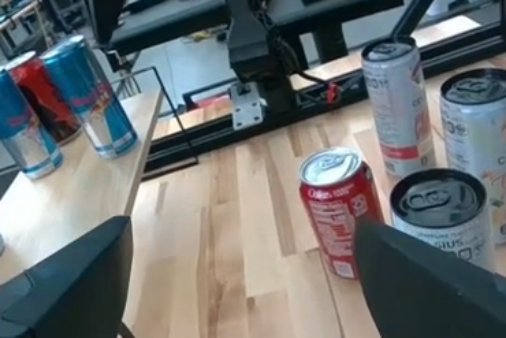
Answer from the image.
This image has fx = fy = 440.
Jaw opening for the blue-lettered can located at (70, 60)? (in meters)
0.048 m
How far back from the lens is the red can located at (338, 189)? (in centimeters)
37.2 cm
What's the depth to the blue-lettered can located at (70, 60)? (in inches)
18.4 in
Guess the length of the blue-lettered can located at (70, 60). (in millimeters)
139 mm
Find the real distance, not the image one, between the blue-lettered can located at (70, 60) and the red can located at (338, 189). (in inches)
11.8 in
